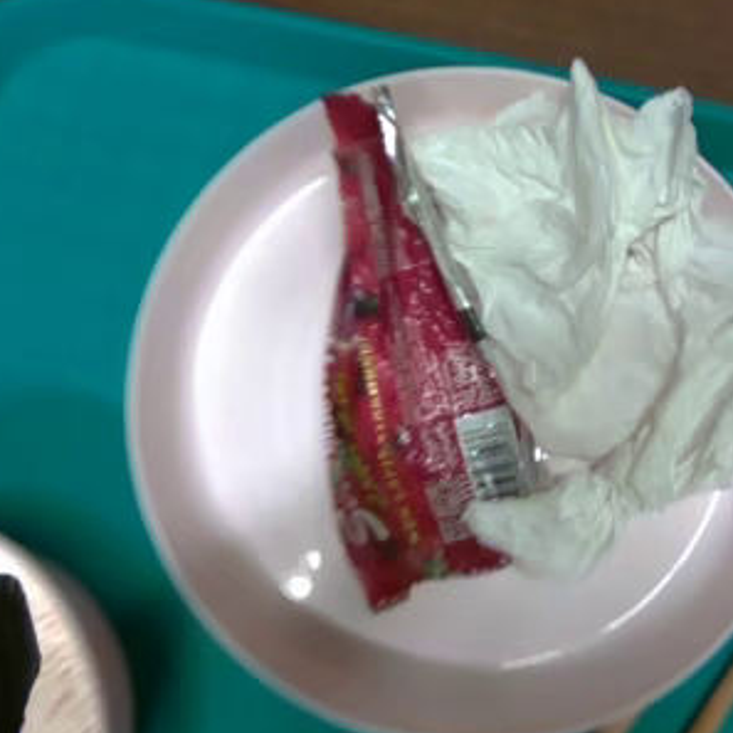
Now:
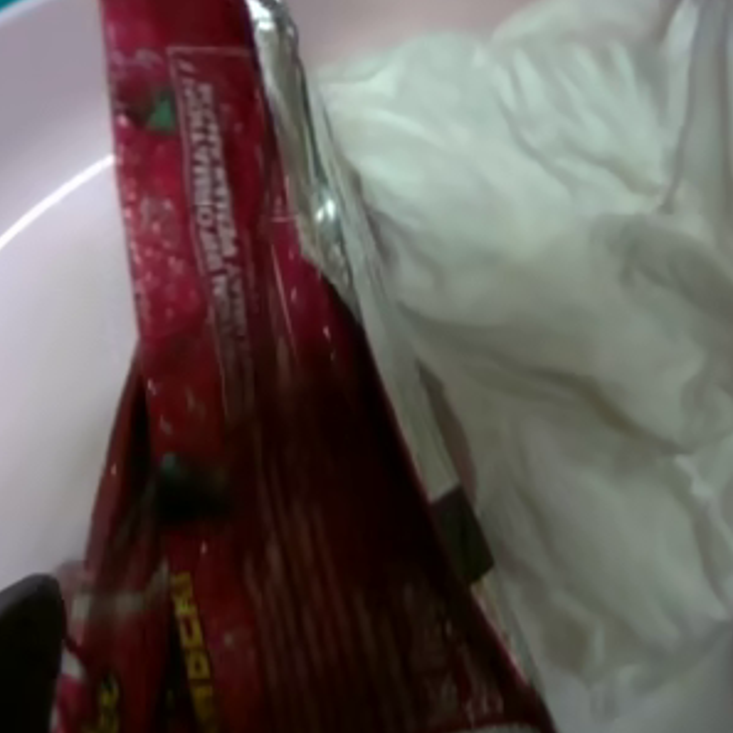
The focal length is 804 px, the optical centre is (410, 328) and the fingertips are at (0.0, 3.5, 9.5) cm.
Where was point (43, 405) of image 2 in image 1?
[306, 271]
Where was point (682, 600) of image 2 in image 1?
[565, 353]
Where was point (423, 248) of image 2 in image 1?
[459, 215]
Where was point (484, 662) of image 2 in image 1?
[486, 381]
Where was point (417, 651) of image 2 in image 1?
[457, 377]
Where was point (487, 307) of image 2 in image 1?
[486, 239]
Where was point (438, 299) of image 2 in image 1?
[465, 237]
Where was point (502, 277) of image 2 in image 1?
[492, 227]
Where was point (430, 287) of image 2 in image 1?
[462, 232]
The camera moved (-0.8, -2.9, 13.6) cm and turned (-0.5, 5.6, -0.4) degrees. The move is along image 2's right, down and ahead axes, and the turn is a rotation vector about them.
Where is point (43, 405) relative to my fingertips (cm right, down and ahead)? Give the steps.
In image 1: (306, 271)
Lens distortion: small
With the camera's turn undone = (306, 271) rotated by (0.5, -5.6, 0.4) degrees = (225, 262)
Parallax in x = 225 - 43 = 182 px
Pixels from centre = 225 - 410 = -185 px
Depth = (focal length × move right - pixels from centre × move ahead) / parallax = (804 × (-0.8) - (-185) × 13.6) / 182 = (-643.2 - (-2516)) / 182 = 1872.8 / 182 = 10.3 cm
Right of the camera = (x - centre x) × depth / focal length = (43 - 410) × 10.3 / 804 = -4.7 cm
Down from the camera = (y - centre y) × depth / focal length = (405 - 328) × 10.3 / 804 = 1.0 cm
Offset = (right, down, depth) - fingertips = (-4.7, 1.0, 10.3) - (0.0, 3.5, 9.5) = (-4.7, -2.5, 0.8) cm
Between the fingers? no
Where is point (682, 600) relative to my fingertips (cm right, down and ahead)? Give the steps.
In image 1: (565, 353)
Lens distortion: small
With the camera's turn undone = (565, 353) rotated by (0.5, -5.6, 0.4) degrees = (485, 346)
Parallax in y = 346 - 600 = -254 px
Pixels from centre = 346 - 328 = 18 px
Depth = (focal length × move down - pixels from centre × move ahead) / parallax = (804 × (-2.9) - 18 × 13.6) / (-254) = (-2331.6 - 244.8) / (-254) = -2576.4 / (-254) = 10.1 cm
Right of the camera = (x - centre x) × depth / focal length = (682 - 410) × 10.1 / 804 = 3.4 cm
Down from the camera = (y - centre y) × depth / focal length = (600 - 328) × 10.1 / 804 = 3.4 cm
Offset = (right, down, depth) - fingertips = (3.4, 3.4, 10.1) - (0.0, 3.5, 9.5) = (3.4, -0.1, 0.6) cm
Between the fingers? maybe
